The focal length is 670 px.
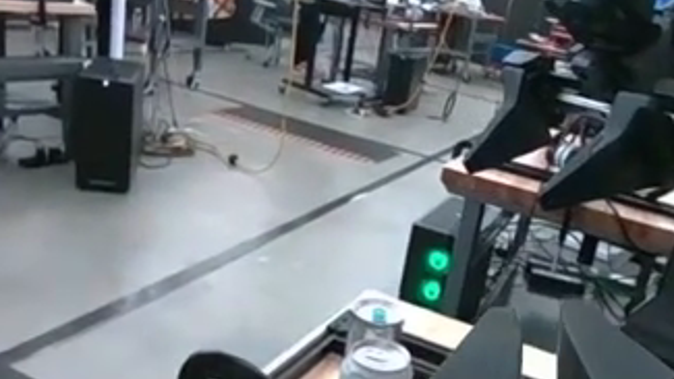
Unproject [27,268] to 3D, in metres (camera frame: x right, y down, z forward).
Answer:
(-1.171, 0.311, 2.824)

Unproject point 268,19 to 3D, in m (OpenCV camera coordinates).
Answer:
(-0.575, -1.513, 6.288)

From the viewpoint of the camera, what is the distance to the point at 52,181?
3.742 metres

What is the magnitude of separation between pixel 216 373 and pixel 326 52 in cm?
606.5

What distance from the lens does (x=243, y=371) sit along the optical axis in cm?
70.5

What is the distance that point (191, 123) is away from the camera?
520.0cm

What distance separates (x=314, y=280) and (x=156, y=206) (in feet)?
3.436

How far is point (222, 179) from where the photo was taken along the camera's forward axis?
419.1 centimetres

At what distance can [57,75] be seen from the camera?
3701mm

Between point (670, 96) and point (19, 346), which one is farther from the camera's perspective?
point (19, 346)

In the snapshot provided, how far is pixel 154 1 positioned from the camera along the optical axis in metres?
4.744

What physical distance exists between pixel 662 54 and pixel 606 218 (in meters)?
1.414

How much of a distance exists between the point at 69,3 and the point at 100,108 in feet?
1.932

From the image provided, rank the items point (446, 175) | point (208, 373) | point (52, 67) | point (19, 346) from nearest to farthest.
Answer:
point (208, 373)
point (446, 175)
point (19, 346)
point (52, 67)

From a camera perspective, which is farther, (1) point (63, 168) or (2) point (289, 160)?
(2) point (289, 160)

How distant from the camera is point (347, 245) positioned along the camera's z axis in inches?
136.76

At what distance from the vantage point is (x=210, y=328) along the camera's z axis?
2.556 metres

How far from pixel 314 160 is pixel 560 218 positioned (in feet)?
10.393

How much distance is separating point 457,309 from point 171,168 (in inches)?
95.08

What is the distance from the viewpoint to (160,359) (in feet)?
7.648

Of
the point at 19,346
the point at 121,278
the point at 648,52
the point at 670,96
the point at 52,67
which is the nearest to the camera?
the point at 670,96

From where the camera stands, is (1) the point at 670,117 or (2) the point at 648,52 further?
(2) the point at 648,52

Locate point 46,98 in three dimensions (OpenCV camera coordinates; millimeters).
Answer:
(-1632, -516, 4231)
